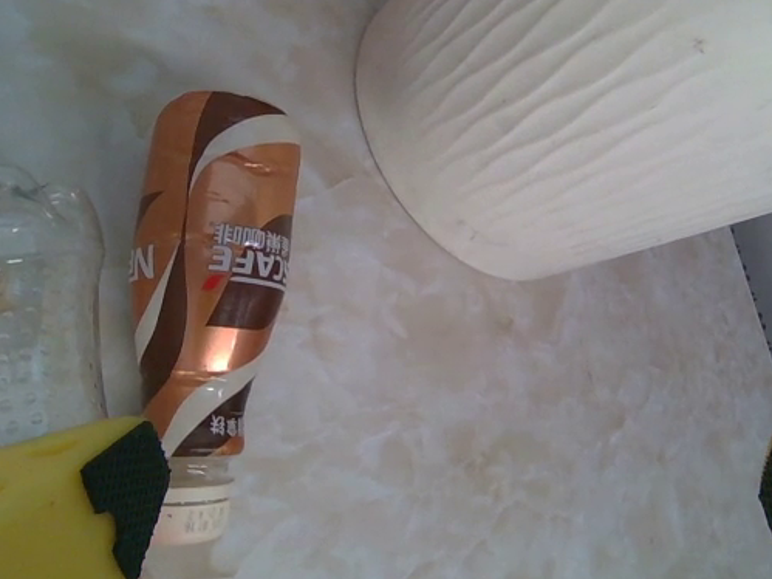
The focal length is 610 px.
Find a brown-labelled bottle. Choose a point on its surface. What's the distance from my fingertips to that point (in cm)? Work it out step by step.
Where the fingertips would meet: at (462, 453), depth ~ 9.4 cm
Brown-labelled bottle: at (211, 253), depth ~ 21.9 cm
Forward = object depth - fingertip depth = 21.9 - 9.4 = 12.5 cm
Right of the fingertips ~ -8.9 cm
Down from the fingertips ~ -2.6 cm
Straight-line distance = sqrt(forward**2 + right**2 + down**2) = sqrt(12.5**2 + (-8.9)**2 + (-2.6)**2) = 15.6 cm
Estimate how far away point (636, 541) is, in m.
0.393
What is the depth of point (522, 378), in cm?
37.6
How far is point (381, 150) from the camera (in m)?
0.348
